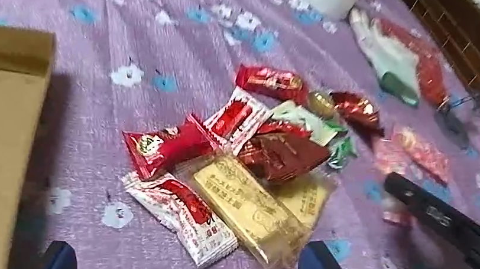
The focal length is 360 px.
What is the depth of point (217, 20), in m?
0.369
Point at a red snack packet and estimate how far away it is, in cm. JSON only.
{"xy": [284, 86], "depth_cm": 31.1}
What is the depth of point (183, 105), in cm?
28.9
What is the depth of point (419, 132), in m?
0.374
